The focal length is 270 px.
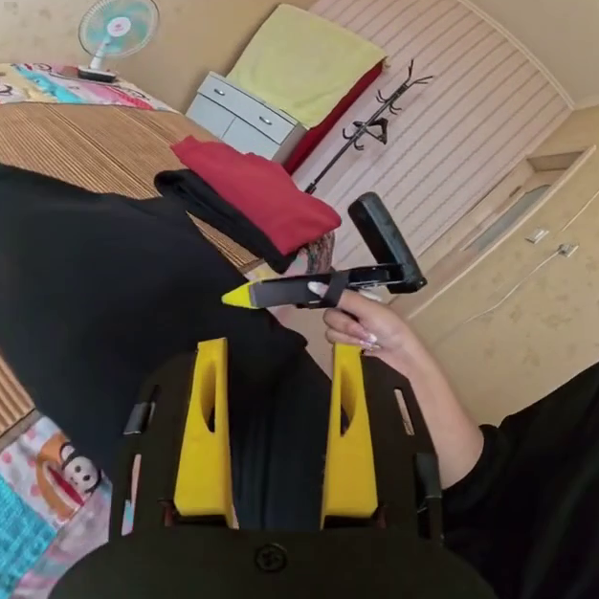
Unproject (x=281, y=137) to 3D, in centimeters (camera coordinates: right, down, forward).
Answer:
(-13.2, -138.3, 210.3)

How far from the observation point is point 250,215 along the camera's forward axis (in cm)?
63.6

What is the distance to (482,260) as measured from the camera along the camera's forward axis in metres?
1.627

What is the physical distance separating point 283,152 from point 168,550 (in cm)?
262.8

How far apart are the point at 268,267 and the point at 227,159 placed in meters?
0.336

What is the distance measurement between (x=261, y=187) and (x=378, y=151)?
223.1 cm

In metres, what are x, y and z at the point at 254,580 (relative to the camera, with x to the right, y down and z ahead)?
(-0.008, 0.053, 0.033)

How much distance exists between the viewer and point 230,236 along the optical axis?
0.592 metres

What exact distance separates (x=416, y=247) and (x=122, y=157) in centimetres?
273.6

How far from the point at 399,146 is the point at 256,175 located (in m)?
2.278

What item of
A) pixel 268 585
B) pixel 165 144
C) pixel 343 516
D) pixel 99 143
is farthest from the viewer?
pixel 165 144

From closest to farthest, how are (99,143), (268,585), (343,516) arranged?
1. (268,585)
2. (343,516)
3. (99,143)

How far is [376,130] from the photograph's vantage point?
88.81 inches

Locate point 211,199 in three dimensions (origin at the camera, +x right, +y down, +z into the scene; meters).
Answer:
(-0.193, -0.231, 0.578)

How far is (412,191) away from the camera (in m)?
2.497

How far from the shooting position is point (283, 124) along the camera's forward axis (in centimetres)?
206.3

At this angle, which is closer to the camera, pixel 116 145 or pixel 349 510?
pixel 349 510

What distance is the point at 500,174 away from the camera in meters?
2.223

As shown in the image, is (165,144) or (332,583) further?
(165,144)

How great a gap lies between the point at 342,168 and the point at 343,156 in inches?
4.89

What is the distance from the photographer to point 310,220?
0.732 m

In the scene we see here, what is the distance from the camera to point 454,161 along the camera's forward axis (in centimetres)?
228.7

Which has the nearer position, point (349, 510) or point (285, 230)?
point (349, 510)
